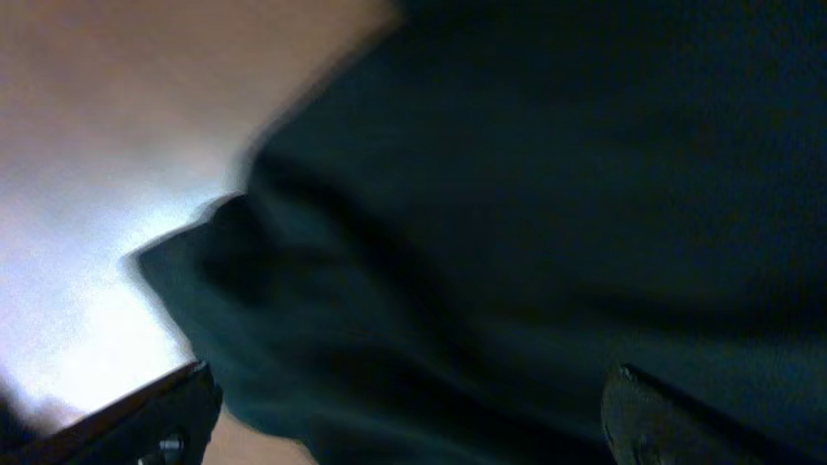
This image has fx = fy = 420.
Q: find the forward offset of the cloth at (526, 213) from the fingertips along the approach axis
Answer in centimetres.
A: Close to 11.4 centimetres.
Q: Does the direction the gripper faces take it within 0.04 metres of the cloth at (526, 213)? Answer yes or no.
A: No.
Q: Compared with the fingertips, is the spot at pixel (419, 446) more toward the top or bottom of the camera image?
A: The spot at pixel (419, 446) is nearer the bottom of the camera image than the fingertips.
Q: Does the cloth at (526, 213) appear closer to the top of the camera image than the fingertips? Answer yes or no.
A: Yes.
